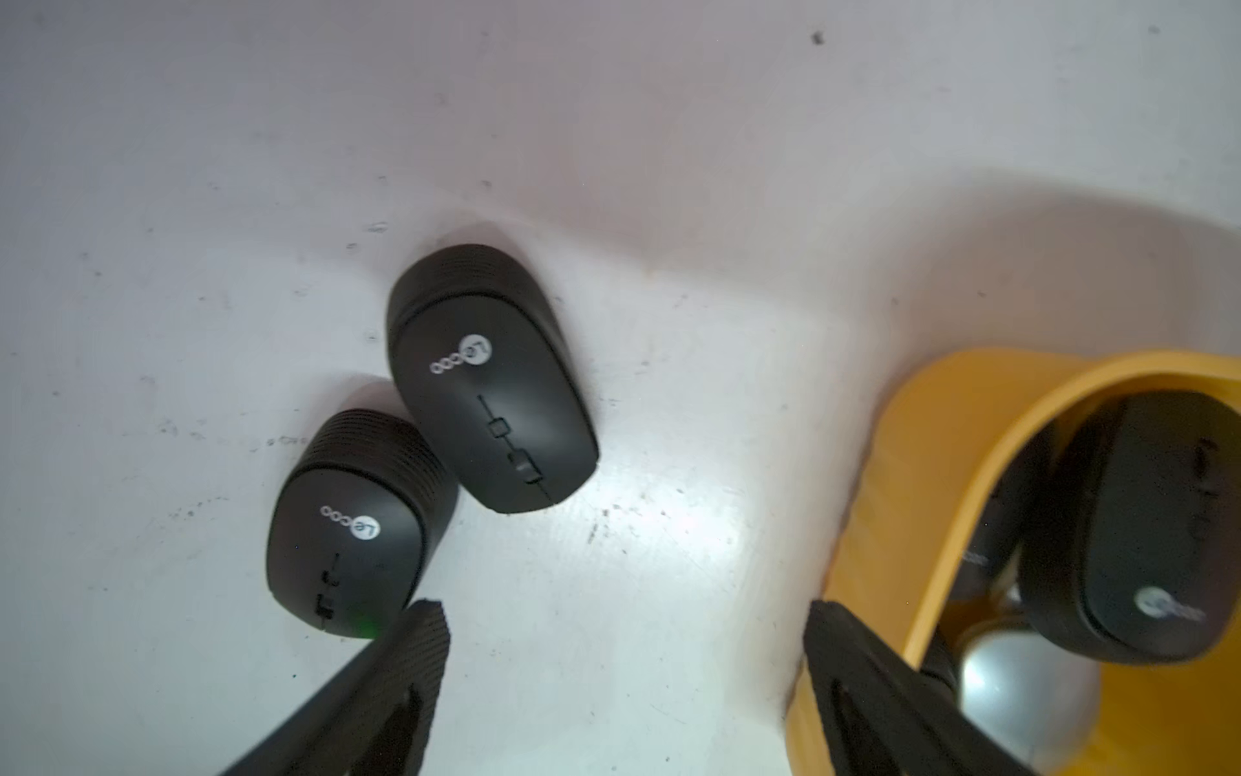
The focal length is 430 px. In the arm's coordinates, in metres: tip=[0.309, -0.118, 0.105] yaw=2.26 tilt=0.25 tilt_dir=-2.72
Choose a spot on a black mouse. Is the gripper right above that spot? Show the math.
Black mouse: pixel (476, 343)
Where the gripper would land: (606, 455)
Offset right in the picture ≈ -0.043 m
Offset up in the picture ≈ 0.050 m
Picture right, in the arm's axes = (cos(yaw), sin(yaw)) = (cos(2.26), sin(2.26)) = (-0.636, 0.772)
Picture up, in the arm's axes = (-sin(yaw), cos(yaw)) = (-0.772, -0.636)
Move = offset right × picture right + offset up × picture up = -0.043 × (-0.636, 0.772) + 0.050 × (-0.772, -0.636) = (-0.011, -0.065) m
Target = tip + move = (0.309, -0.118) + (-0.011, -0.065) = (0.298, -0.183) m
Length of the move = √((-0.011)² + (-0.065)²) = 0.066 m
Lined up (within 0.02 m)? 0.066 ≥ 0.02, so no
